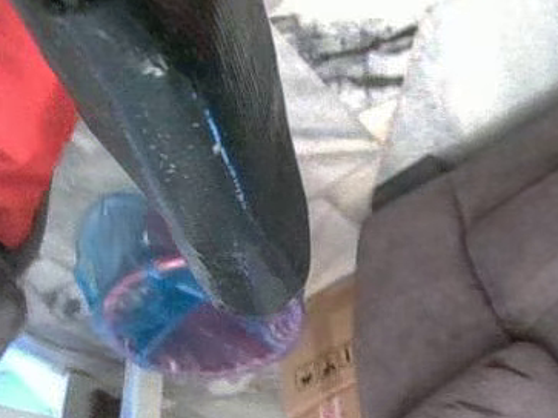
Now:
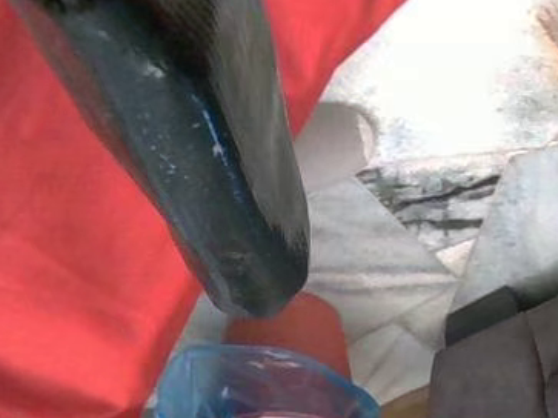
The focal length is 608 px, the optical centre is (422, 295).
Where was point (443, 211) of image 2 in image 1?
[363, 67]
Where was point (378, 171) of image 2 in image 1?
[296, 18]
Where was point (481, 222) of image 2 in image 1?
[402, 80]
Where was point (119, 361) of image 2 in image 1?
[15, 107]
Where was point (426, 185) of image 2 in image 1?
[345, 36]
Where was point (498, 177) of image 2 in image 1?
[416, 29]
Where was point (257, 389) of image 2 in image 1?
hidden
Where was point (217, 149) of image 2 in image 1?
on the gripper
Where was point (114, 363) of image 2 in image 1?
[10, 108]
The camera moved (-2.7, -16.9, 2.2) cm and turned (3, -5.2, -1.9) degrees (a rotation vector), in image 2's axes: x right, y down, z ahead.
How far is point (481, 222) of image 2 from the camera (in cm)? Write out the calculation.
Same point in image 1: (402, 80)
Lens distortion: small
With the camera's turn undone = (402, 80) rotated by (-3, 5.2, 1.9) degrees = (464, 115)
Disparity in y = 115 - 222 = -107 px
Pixels from centre = 115 - 295 = -180 px
Depth = (focal length · move down - pixels from centre · move ahead) / disparity = (608 · (-16.9) - (-180) · 2.2) / (-107) = (-10275.2 - (-396)) / (-107) = -9879.2 / (-107) = 92.3 cm
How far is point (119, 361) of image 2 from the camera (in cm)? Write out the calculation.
Same point in image 1: (15, 107)
Lens distortion: too large to triangulate
Estimated depth ≈ 44.0 cm
